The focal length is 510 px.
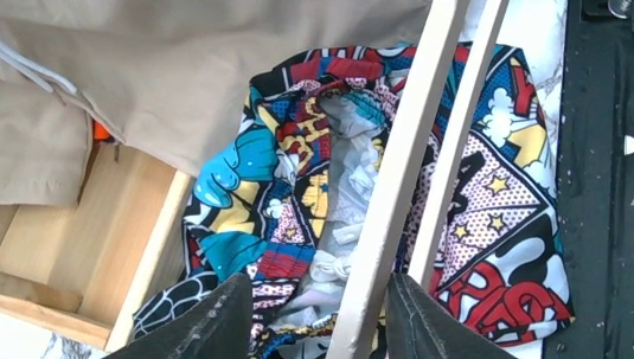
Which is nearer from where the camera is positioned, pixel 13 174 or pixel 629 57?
pixel 629 57

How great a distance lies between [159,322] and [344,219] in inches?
6.52

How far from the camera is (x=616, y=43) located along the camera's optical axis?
0.427 m

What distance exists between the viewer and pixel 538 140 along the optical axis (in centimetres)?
38.4

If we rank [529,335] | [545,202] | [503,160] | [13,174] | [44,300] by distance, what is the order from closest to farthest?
1. [529,335]
2. [545,202]
3. [503,160]
4. [44,300]
5. [13,174]

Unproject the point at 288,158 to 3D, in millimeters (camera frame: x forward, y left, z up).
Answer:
(449, 24, 18)

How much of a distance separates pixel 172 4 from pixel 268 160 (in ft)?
0.465

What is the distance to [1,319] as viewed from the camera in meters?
0.500

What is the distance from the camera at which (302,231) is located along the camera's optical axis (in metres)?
0.415

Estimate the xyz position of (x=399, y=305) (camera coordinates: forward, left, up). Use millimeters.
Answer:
(116, -19, -29)

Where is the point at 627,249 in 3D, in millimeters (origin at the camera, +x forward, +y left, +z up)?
(360, -229, -51)

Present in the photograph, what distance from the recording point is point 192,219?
415 millimetres

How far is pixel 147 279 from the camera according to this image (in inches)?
16.06

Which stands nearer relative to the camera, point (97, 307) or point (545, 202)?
point (545, 202)

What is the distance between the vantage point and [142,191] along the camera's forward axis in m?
0.506

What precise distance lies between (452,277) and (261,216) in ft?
0.543

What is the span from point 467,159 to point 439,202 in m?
0.207

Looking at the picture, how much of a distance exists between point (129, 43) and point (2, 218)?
0.239 metres

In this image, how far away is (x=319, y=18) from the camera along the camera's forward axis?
0.454 m

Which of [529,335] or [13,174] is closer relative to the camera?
[529,335]

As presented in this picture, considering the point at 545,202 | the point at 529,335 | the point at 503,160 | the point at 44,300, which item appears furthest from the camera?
the point at 44,300

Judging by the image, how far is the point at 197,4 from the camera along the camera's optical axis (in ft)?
1.413

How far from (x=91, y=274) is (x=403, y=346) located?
1.462 feet
